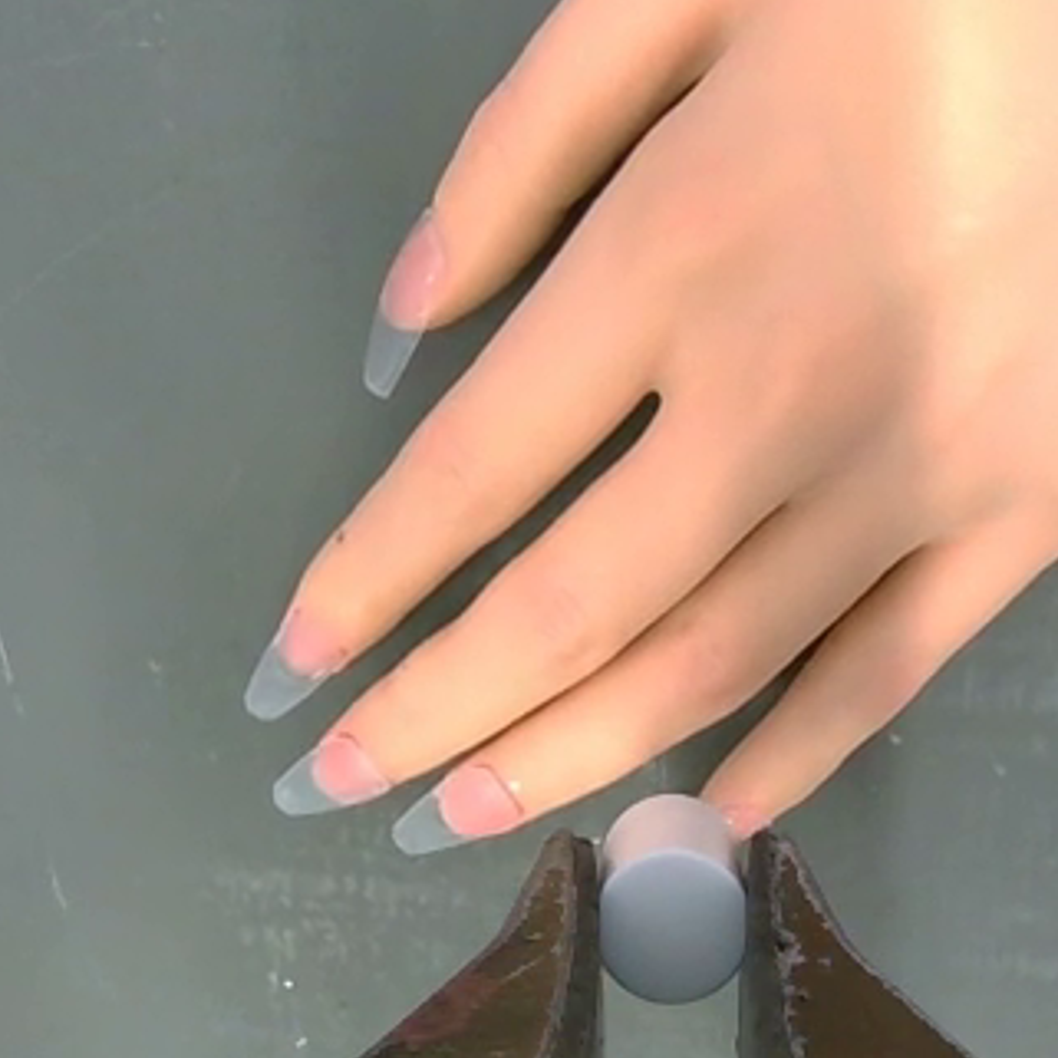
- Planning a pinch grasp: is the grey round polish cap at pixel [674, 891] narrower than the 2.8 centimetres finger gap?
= yep
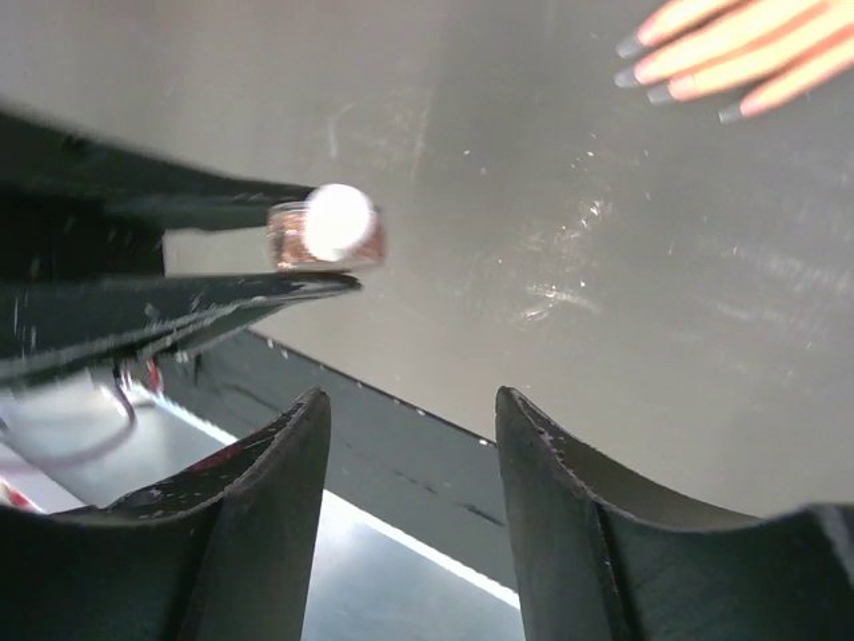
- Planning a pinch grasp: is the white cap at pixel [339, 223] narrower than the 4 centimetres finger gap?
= yep
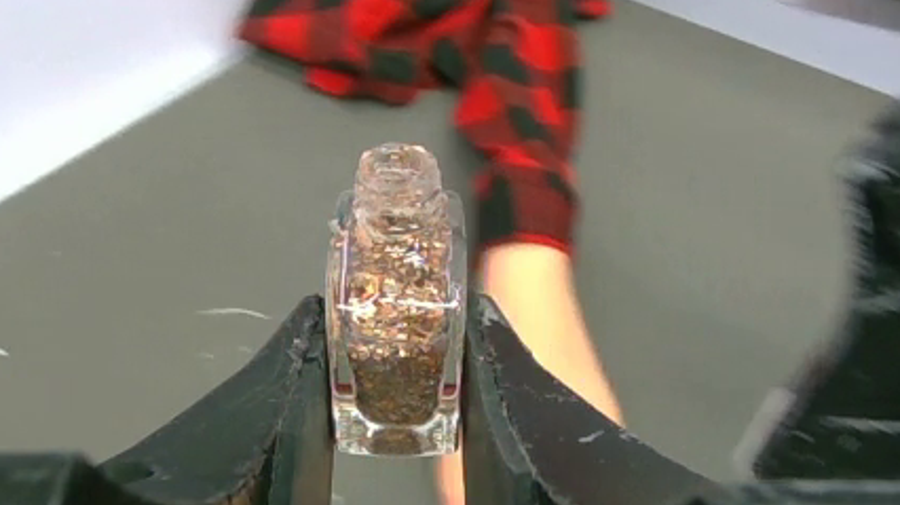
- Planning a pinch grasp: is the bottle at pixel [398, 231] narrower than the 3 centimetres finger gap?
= yep
